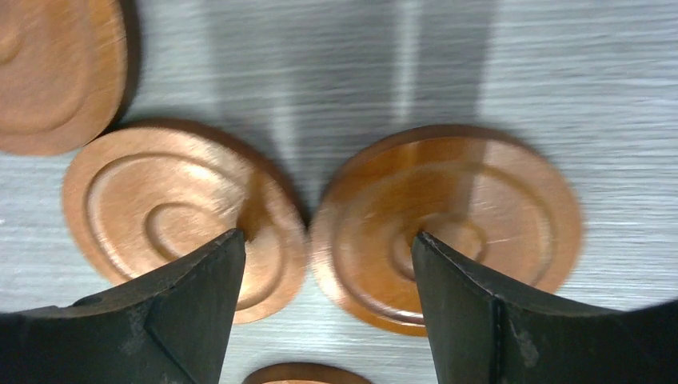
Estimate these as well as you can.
**In this picture, how far from the camera is the spot at pixel (x=284, y=54)?**
Roughly 0.115 m.

**i need the depth for the spot at pixel (x=436, y=320)**
Roughly 0.115 m.

**Let me know the depth of the spot at pixel (x=92, y=169).**
Roughly 0.135 m.

**Q: distance between the spot at pixel (x=598, y=23) and the spot at pixel (x=92, y=169)?**
Roughly 0.182 m.

